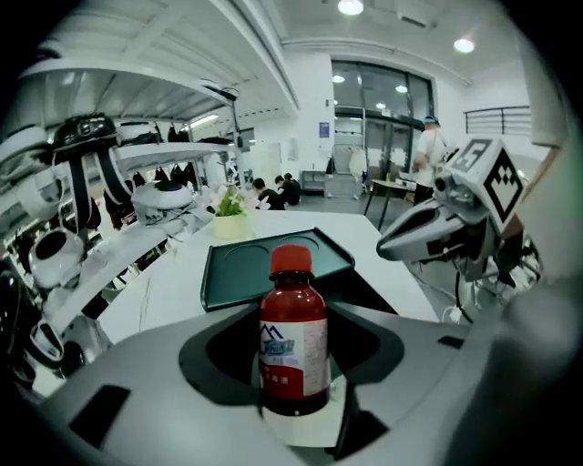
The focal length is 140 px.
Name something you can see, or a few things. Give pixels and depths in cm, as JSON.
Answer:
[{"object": "small bottle", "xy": [294, 341], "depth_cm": 6.8}]

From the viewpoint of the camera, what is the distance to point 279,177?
355.3cm

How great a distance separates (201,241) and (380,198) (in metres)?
4.847

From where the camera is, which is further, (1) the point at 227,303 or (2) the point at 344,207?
(2) the point at 344,207

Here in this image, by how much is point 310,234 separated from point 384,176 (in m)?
5.135

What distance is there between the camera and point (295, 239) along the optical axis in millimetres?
293

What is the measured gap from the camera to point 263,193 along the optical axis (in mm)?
1897

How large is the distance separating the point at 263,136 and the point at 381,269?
4.788 meters

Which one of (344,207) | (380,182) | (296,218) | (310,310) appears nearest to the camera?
(310,310)

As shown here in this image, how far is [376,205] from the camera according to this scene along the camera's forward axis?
129.54 inches

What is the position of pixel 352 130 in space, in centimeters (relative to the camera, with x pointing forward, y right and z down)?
(351.7, 194.4, -327.5)

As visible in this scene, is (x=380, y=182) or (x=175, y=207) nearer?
(x=175, y=207)

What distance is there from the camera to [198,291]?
0.247 m

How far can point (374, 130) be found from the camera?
335.6 centimetres

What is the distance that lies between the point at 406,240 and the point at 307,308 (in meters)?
0.140

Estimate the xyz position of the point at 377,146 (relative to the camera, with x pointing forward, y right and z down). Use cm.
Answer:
(355.3, 281.1, -285.4)

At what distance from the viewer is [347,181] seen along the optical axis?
3.707 metres

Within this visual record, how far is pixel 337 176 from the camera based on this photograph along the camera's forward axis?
3.698m
